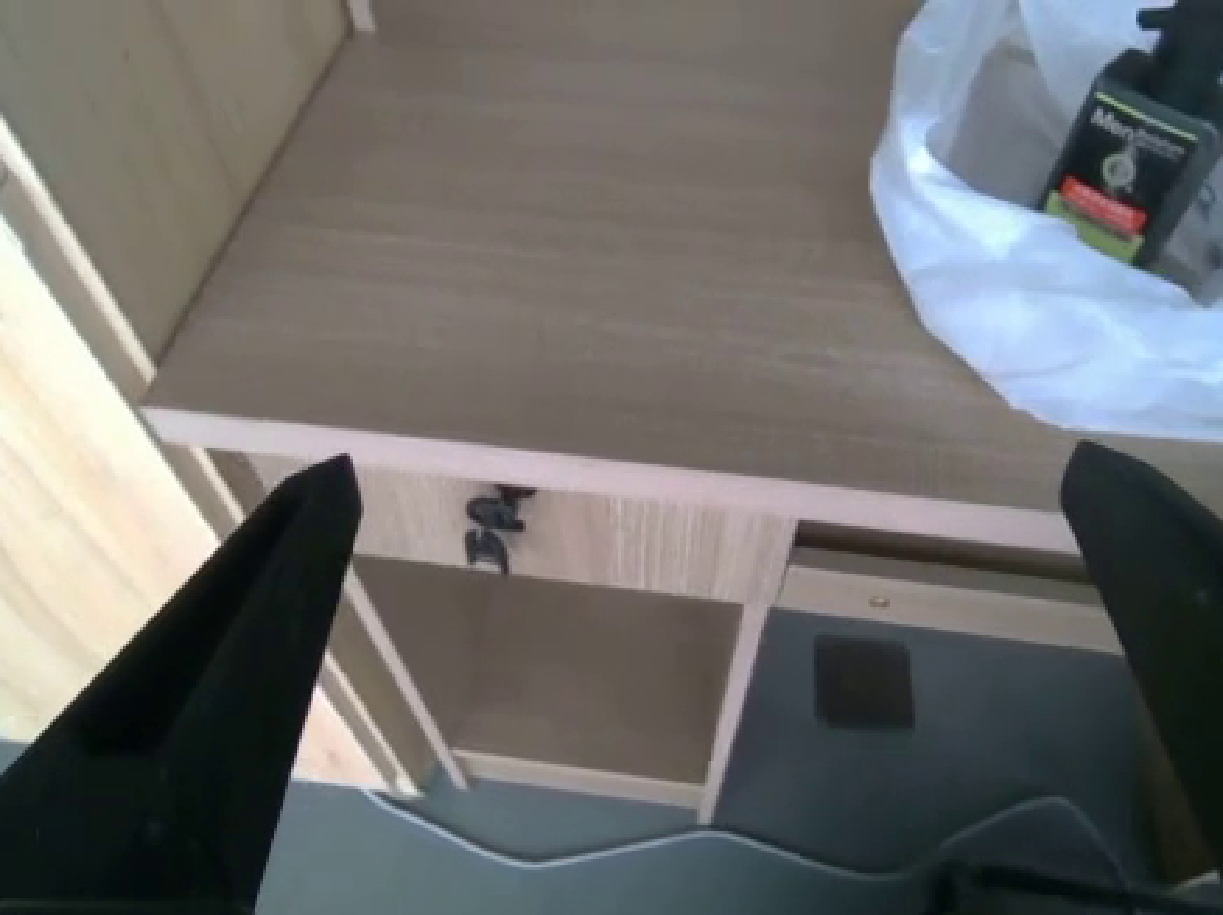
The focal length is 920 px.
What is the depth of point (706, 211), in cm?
51.0
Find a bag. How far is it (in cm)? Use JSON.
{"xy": [1129, 351], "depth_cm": 38.3}
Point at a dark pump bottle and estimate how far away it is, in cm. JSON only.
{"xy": [1160, 121], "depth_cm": 41.0}
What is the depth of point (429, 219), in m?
0.502
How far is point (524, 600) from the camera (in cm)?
105.2
